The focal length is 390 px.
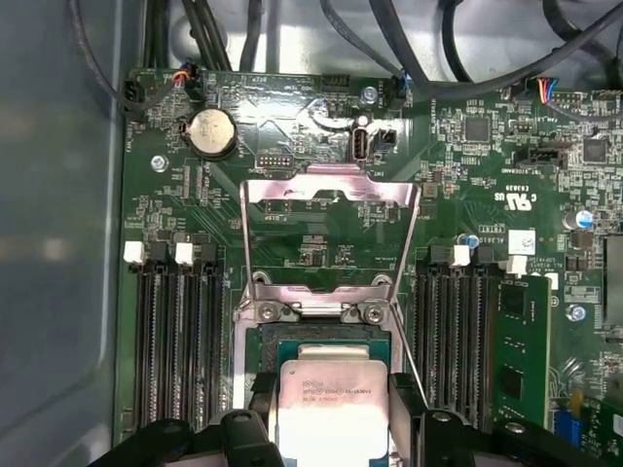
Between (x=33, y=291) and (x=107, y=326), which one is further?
(x=107, y=326)

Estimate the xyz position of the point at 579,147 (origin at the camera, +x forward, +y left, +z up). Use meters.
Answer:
(0.183, -0.129, 0.043)

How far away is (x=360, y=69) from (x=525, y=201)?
0.335ft

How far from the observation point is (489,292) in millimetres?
173

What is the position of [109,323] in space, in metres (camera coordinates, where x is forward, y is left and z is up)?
(0.166, 0.086, -0.037)

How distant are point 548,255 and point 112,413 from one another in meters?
0.213

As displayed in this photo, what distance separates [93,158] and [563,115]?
212 millimetres

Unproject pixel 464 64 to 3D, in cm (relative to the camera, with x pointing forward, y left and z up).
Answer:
(19.4, -7.9, 8.8)

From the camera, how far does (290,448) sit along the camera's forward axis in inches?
5.94

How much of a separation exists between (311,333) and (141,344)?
0.248ft

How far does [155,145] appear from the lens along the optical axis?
0.570ft

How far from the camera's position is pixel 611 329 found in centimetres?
18.1

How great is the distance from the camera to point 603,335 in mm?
180

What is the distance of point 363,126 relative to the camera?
167 millimetres

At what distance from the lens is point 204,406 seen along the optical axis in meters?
0.170

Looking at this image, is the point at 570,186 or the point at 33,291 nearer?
the point at 33,291

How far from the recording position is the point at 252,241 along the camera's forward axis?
17.4cm

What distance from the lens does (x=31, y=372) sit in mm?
119

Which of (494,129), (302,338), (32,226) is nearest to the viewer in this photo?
(32,226)

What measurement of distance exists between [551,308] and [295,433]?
130 mm

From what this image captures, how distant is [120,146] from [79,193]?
3.7 centimetres

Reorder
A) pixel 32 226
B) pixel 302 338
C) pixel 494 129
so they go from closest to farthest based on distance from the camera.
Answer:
pixel 32 226 → pixel 302 338 → pixel 494 129

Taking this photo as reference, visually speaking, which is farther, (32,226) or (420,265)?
(420,265)
